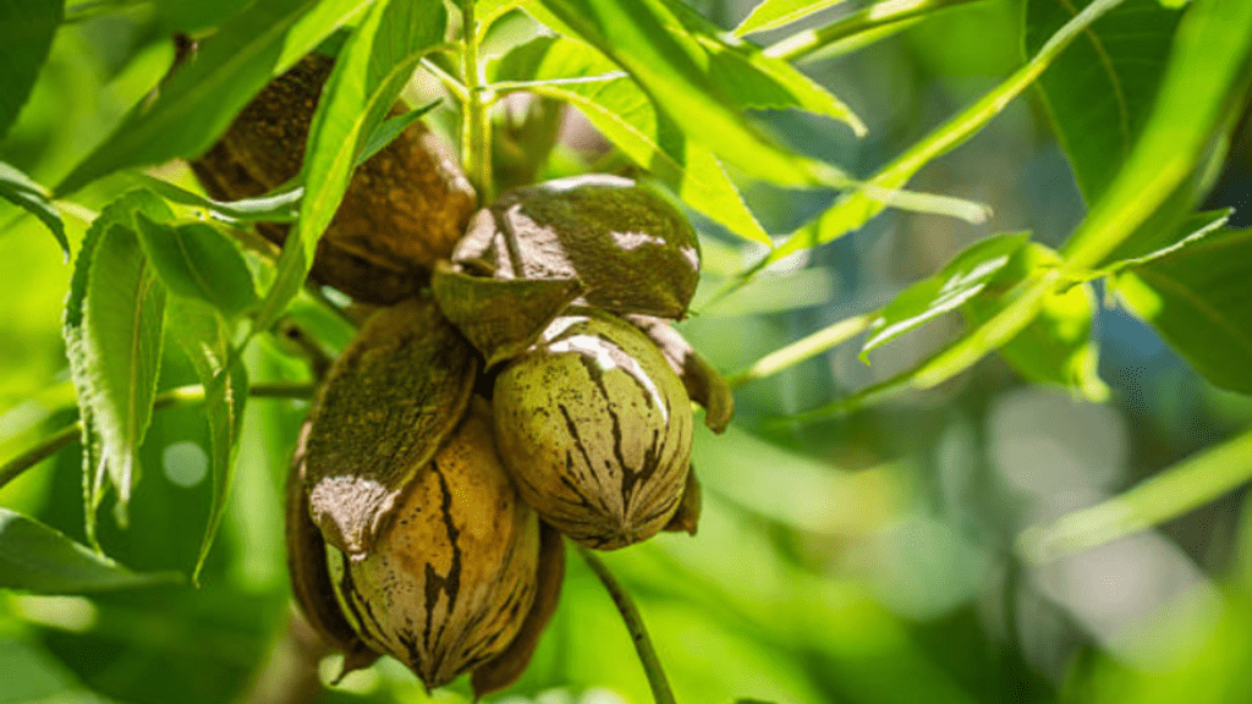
The segment joining the dried brown husk near (374, 202) and the sunlit leaf near (89, 341) has a length of 8 centimeters.
The segment joining the pecan cluster near (486, 407) and the leaf near (89, 334) has a length of 7 centimeters.
The segment joining the spot at (718, 130) and the spot at (455, 388) has a length of 9 centimeters.
The segment joining the spot at (424, 533) and the spot at (522, 559) has a length of 2 centimeters.
Along the camera's viewing axis, the spot at (455, 388) is 32 centimeters out.
From where the picture was taken, the sunlit leaf near (89, 341) is about 29 centimeters away.
The picture puts the dried brown husk near (374, 202) at a depth of 35 centimeters.
